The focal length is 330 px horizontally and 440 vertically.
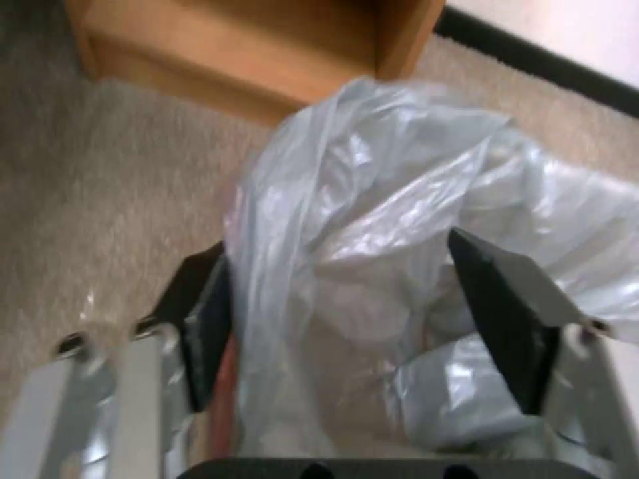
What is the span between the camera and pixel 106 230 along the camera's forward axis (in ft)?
1.193

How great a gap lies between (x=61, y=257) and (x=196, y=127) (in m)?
0.191

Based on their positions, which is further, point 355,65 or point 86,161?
point 355,65

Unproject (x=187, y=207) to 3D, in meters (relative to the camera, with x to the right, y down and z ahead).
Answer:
(-0.160, -0.027, 0.396)

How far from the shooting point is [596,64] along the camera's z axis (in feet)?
2.274

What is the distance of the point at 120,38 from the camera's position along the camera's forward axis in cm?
37.7

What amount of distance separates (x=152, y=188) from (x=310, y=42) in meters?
0.258

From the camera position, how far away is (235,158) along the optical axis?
0.433 metres

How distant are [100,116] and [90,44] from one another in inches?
2.47

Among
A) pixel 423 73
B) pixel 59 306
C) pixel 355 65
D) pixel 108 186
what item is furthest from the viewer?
pixel 423 73

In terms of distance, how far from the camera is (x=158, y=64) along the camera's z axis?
0.400m

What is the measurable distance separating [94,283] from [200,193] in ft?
0.446

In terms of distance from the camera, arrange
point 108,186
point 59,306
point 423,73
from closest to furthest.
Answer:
point 59,306
point 108,186
point 423,73

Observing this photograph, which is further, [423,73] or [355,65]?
[423,73]

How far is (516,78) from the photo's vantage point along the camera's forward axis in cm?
71.9

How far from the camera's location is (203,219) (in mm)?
396

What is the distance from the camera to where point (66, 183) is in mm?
368

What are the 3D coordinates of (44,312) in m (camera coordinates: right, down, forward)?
(-0.276, 0.057, 0.323)

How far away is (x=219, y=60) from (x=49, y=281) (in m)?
0.263

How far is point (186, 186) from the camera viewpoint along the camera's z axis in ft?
1.325

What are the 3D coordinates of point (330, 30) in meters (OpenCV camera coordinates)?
(0.020, -0.230, 0.476)

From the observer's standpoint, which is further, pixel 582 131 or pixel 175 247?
pixel 582 131

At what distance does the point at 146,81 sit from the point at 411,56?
336mm
